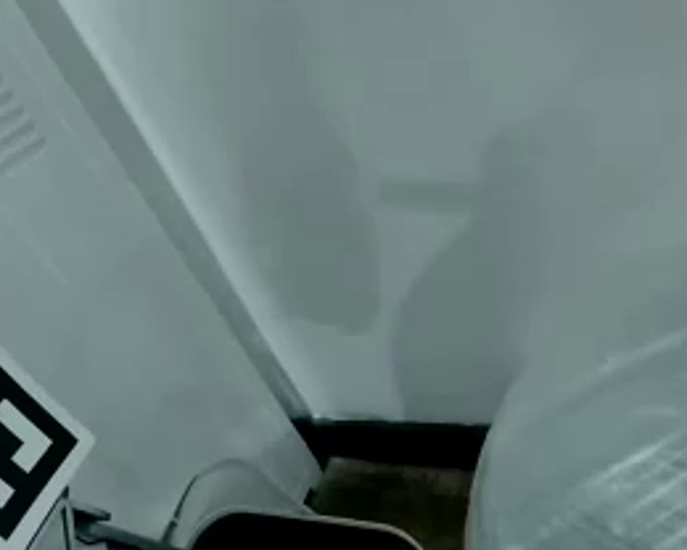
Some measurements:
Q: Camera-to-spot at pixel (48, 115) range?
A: 265 millimetres
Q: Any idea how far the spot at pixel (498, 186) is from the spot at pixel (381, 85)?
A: 103 millimetres
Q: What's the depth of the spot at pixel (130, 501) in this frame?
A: 278 millimetres
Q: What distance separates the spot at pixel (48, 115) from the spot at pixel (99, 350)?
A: 186 millimetres
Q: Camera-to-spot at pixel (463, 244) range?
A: 324 millimetres
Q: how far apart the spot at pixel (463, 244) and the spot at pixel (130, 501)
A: 356 millimetres
